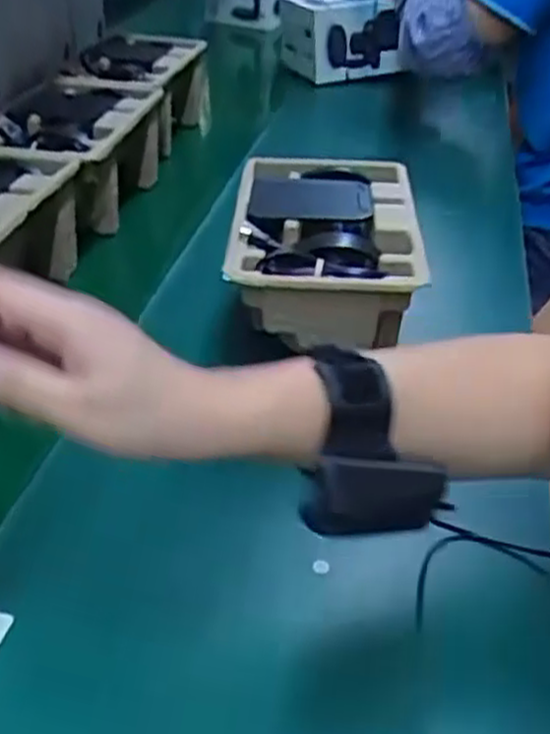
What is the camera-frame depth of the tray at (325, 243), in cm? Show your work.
Edges: (222, 263), (428, 261)
True span across the view ≈ 16.7 cm
Span in pixels = √((428 − 222)² + (263 − 261)²) = 206 px
Focal length ≈ 790 px
Distance from the camera = focal length × true span / span in pixels = 790 × 16.7 / 206 = 64.0 cm
